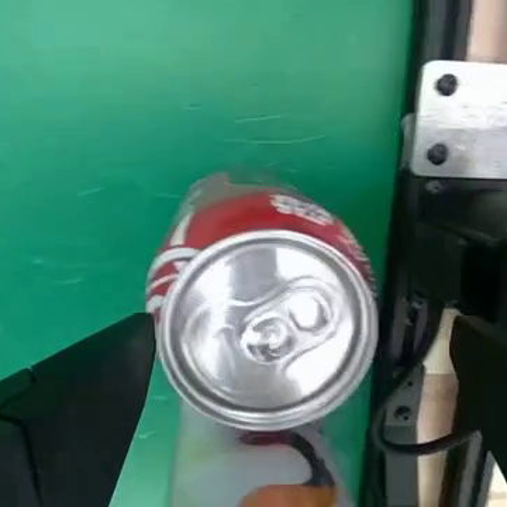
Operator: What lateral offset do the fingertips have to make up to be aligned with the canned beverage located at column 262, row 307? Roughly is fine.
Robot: 11 mm left.
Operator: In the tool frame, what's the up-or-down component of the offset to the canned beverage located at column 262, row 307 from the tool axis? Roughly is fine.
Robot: 4 mm up.
